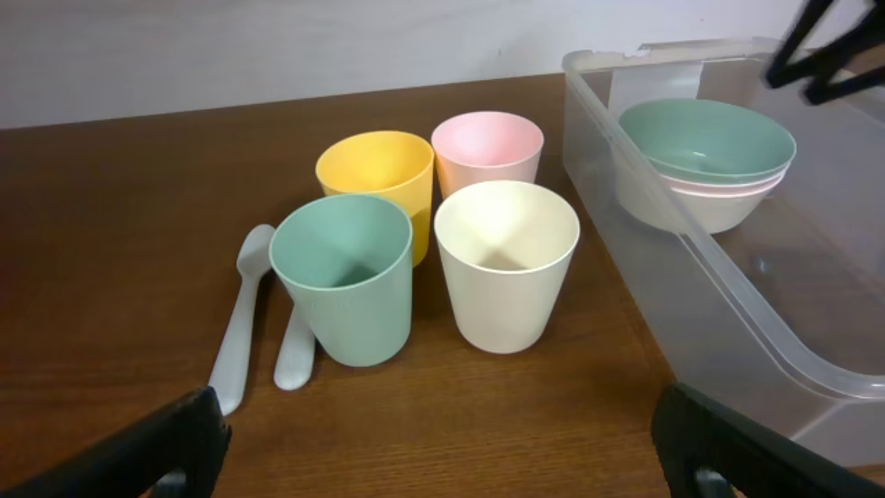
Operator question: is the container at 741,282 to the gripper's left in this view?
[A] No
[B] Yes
A
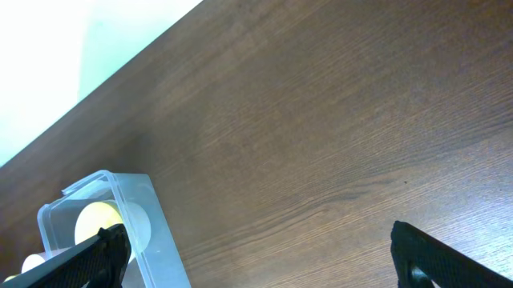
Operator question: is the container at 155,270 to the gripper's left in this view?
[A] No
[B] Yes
B
